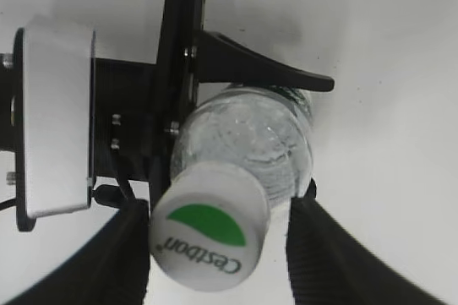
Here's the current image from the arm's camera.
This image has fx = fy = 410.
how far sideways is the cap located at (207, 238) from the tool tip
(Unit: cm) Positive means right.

-0.3

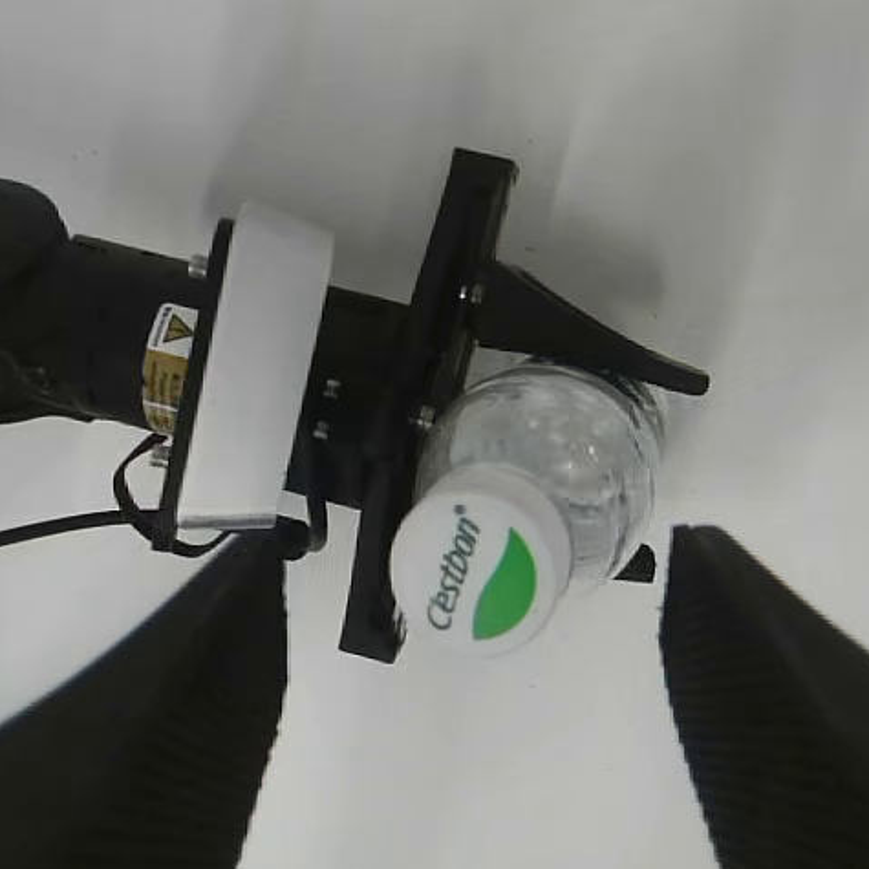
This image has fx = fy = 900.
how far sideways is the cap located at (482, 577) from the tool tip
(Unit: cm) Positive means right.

0.1

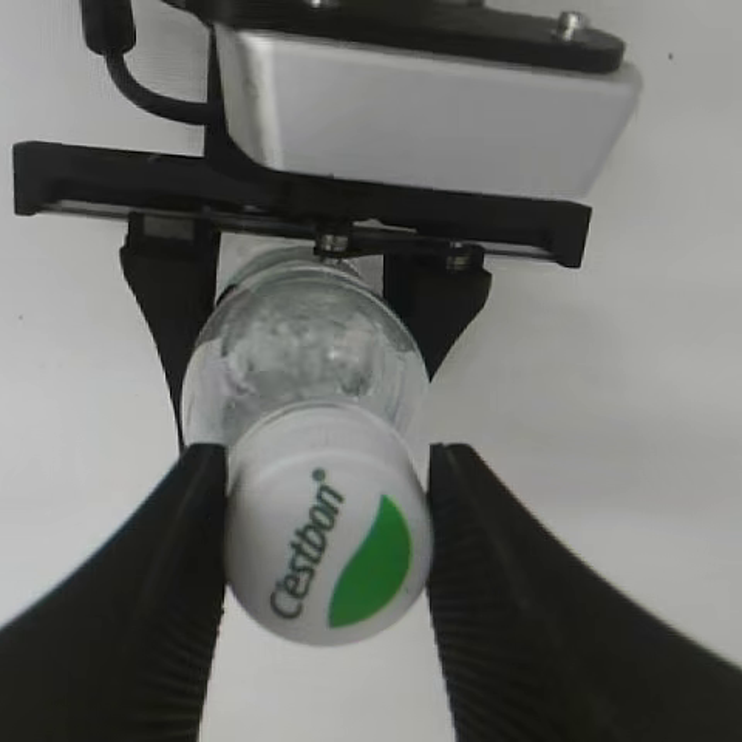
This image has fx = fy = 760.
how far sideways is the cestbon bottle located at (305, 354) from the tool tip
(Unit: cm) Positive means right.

-0.4

